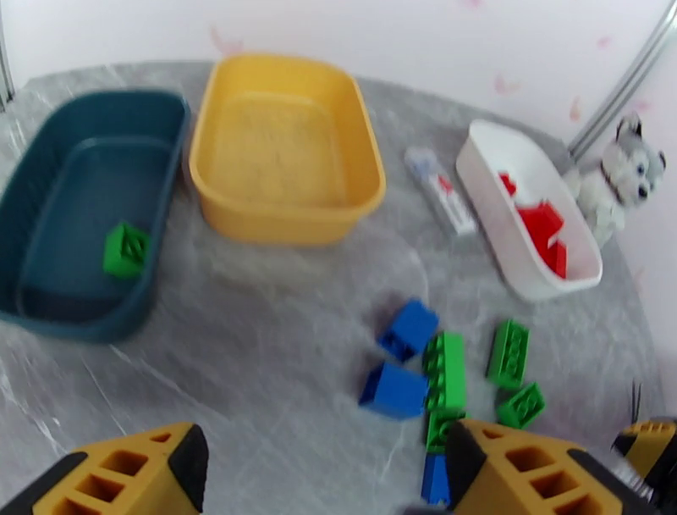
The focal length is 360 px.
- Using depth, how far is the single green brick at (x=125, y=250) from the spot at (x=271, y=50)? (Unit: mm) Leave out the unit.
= 371
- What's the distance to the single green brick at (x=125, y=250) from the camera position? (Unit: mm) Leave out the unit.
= 241
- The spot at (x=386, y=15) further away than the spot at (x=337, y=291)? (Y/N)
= Y
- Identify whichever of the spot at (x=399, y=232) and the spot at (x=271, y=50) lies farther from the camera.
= spot at (x=271, y=50)
